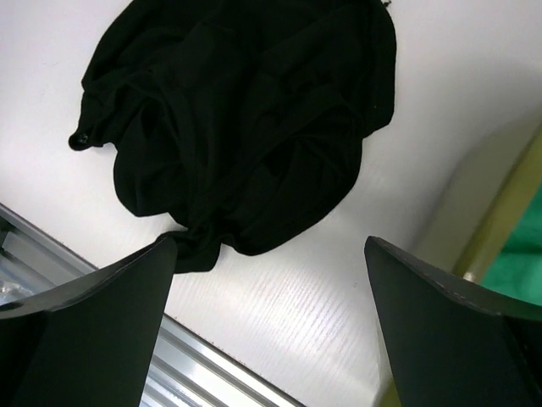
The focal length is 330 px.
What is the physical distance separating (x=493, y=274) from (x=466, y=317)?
0.133 meters

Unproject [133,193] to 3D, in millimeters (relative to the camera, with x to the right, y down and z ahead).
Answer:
(-124, -13, 295)

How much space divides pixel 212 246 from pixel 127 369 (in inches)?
7.33

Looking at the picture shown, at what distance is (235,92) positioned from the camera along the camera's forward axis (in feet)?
0.870

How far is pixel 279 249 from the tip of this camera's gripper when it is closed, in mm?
162

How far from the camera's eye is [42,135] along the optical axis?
362mm

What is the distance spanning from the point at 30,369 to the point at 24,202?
386mm

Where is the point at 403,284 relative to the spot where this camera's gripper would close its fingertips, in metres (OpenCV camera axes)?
(0.045, 0.008, -0.040)

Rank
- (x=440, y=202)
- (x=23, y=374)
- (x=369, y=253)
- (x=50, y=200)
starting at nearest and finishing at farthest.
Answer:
(x=23, y=374) < (x=369, y=253) < (x=440, y=202) < (x=50, y=200)

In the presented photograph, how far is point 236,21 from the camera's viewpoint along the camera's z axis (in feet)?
0.976

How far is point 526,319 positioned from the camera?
0.203 feet

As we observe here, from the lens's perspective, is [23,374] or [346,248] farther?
[346,248]

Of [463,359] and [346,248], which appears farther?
[346,248]

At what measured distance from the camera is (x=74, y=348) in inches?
2.98

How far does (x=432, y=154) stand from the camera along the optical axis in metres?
0.284

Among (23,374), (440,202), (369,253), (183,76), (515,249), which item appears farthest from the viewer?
(440,202)

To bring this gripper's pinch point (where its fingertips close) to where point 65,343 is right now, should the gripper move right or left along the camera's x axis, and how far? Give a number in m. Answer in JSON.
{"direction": "left", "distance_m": 0.044}

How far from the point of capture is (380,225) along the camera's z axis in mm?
292

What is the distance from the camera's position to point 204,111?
0.253 m

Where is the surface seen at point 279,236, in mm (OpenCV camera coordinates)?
(6, 26, 300)

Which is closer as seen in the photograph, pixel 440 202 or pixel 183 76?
pixel 183 76

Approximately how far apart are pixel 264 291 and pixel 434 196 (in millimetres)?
174

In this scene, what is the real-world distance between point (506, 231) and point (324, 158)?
6.88 inches

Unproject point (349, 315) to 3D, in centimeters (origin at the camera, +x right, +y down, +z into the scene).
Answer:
(7.0, 9.7, 29.8)

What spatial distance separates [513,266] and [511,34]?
0.703 ft

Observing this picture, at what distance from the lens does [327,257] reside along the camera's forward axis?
0.988 feet

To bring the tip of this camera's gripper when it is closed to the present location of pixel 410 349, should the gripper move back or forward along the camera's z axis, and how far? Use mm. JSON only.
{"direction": "back", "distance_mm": 46}
